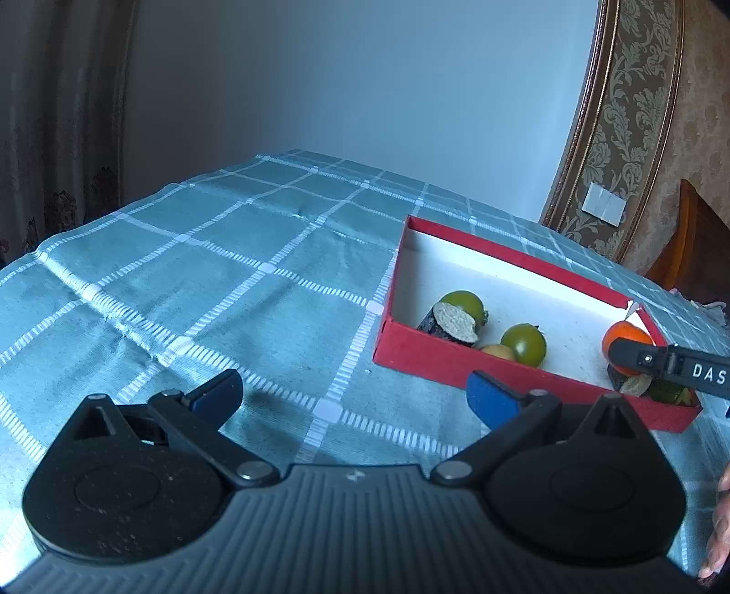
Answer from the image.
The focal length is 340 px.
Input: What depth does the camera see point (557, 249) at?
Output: Its depth is about 20.5 inches.
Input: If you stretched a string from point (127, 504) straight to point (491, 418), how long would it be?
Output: It's about 4.7 inches.
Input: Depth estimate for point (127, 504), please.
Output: 1.6 inches.
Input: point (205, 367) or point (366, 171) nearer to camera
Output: Going with point (205, 367).
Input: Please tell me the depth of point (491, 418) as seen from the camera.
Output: Approximately 4.6 inches.
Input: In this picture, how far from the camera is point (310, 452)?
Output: It's roughly 5.5 inches from the lens.
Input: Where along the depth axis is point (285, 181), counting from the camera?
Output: I'd estimate 18.1 inches.
